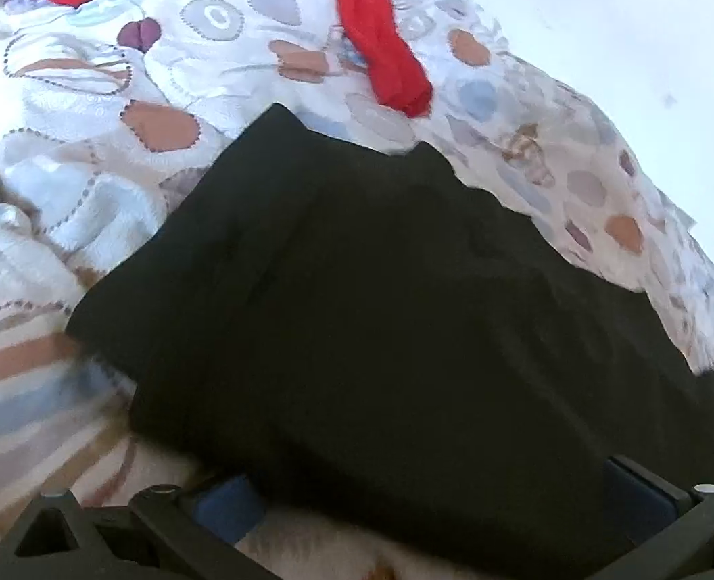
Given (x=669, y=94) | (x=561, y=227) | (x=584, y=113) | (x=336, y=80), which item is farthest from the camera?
(x=669, y=94)

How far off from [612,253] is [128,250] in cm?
49.5

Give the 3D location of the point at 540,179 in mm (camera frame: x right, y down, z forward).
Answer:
(206, -130, 545)

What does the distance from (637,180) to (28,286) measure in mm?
751

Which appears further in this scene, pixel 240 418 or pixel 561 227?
pixel 561 227

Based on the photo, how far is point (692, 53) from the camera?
114.8 centimetres

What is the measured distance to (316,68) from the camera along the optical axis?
39.0 cm

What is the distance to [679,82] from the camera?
1203mm

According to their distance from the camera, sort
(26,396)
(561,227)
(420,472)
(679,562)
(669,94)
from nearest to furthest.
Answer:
(679,562)
(26,396)
(420,472)
(561,227)
(669,94)

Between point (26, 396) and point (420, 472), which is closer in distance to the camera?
point (26, 396)

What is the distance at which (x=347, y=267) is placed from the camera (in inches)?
8.53

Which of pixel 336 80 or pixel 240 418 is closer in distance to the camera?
pixel 240 418

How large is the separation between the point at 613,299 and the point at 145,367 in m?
0.39

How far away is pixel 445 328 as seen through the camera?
22.5 cm

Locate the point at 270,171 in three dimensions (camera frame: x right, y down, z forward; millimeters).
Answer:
(-45, -60, 250)

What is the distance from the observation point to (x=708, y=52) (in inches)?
44.36

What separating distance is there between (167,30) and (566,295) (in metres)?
0.34

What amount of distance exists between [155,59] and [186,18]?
5.9 centimetres

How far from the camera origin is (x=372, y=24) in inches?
18.08

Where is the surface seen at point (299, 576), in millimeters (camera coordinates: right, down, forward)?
(-19, 81, 129)

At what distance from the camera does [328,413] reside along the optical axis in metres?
0.16

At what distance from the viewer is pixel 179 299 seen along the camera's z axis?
0.17m
